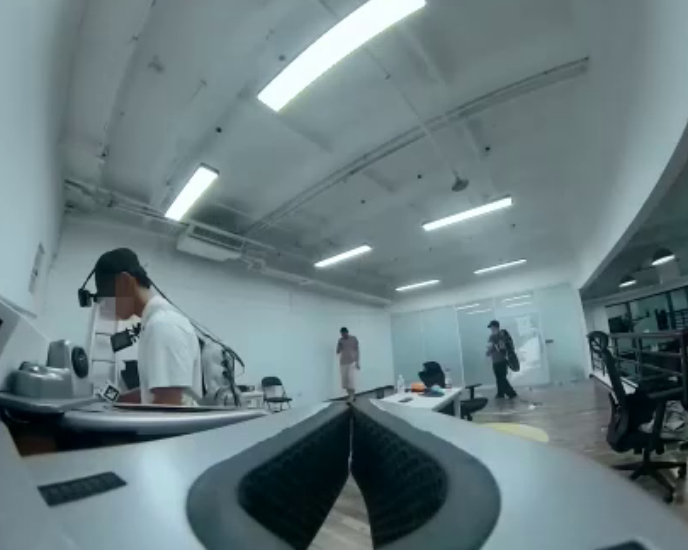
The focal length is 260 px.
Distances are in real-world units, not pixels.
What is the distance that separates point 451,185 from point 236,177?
10.708 feet

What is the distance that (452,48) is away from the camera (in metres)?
1.663

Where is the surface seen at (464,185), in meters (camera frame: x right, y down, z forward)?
(1.293, -0.965, 2.525)

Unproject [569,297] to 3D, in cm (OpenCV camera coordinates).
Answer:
(544.6, 55.5, 496.9)

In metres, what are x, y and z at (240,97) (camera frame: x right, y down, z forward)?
(-1.000, -1.694, 2.090)

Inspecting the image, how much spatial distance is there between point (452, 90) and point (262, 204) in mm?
3012

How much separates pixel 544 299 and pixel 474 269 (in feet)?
6.603

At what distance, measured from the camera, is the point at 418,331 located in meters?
7.290

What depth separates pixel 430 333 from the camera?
23.124ft

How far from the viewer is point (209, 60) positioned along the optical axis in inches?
64.09

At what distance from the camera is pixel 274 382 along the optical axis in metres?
4.753

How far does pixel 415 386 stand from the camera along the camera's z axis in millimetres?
2561

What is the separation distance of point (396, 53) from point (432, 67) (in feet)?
1.114

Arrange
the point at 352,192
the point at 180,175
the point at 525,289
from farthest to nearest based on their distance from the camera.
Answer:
1. the point at 525,289
2. the point at 352,192
3. the point at 180,175

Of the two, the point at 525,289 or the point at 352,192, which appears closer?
the point at 352,192

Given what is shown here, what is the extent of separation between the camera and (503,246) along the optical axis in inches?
244.24

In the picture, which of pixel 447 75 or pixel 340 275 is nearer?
pixel 447 75

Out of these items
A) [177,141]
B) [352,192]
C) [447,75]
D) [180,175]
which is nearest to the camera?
[447,75]

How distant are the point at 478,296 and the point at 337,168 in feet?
17.465

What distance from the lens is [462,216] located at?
123.29 inches

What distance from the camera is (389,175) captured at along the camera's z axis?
3659 mm

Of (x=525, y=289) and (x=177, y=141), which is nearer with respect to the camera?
(x=177, y=141)

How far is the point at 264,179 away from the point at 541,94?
11.600 ft
